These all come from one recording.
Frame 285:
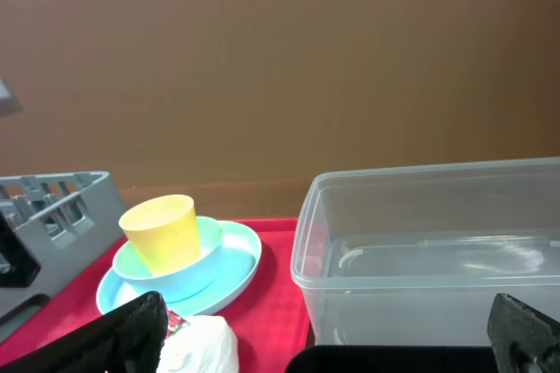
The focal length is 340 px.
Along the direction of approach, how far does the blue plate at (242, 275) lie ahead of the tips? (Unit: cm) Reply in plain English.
About 23.0 centimeters along the axis.
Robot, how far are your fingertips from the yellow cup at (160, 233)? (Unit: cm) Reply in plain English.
It's 29.6 centimeters.
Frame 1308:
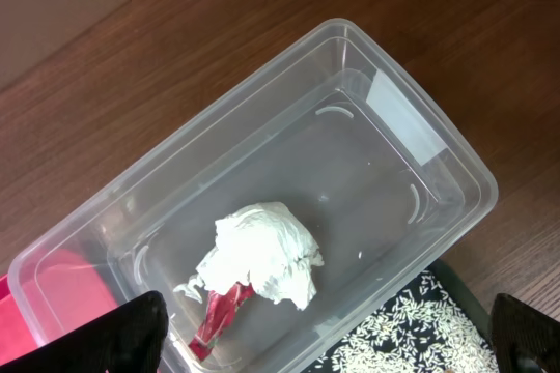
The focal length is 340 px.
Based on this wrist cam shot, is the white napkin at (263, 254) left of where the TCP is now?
yes
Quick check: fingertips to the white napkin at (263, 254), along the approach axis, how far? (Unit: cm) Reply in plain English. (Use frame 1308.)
16.7 centimeters from the fingertips.
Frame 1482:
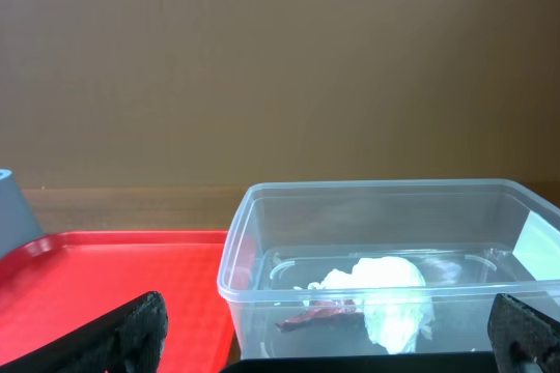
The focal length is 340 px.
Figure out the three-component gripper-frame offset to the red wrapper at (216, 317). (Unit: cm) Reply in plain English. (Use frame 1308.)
10.1 centimeters to the left, 16.2 centimeters down and 15.2 centimeters forward, relative to the hand.
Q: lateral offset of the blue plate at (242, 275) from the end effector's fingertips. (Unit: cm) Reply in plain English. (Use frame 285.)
My estimate is 9.7 centimeters to the left.
